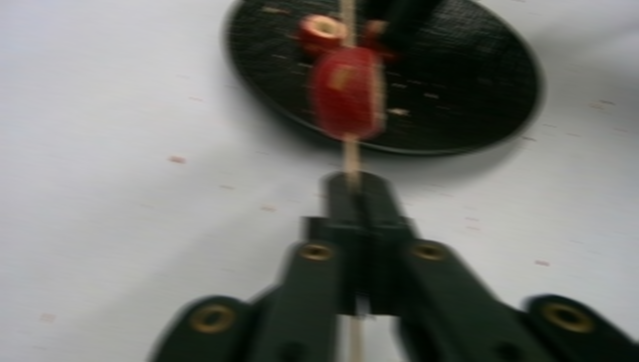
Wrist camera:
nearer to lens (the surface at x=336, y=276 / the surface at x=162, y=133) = surface at x=336, y=276
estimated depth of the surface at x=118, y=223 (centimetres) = 14.7
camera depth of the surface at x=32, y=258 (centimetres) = 13.4
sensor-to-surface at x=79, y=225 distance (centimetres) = 14.5
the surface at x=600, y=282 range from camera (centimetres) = 15.3
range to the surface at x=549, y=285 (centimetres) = 15.0
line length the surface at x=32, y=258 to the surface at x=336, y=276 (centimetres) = 14.3
